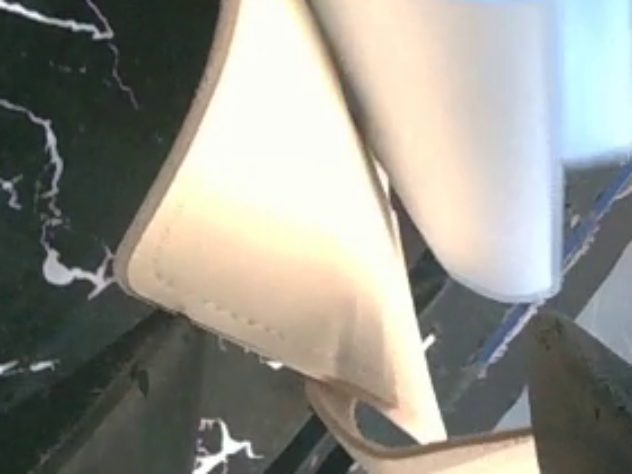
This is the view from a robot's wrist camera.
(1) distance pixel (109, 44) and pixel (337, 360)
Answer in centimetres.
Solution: 6.6
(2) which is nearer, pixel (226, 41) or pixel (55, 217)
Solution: pixel (226, 41)
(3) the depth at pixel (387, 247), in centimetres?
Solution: 16.7
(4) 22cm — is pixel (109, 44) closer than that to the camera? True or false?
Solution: True
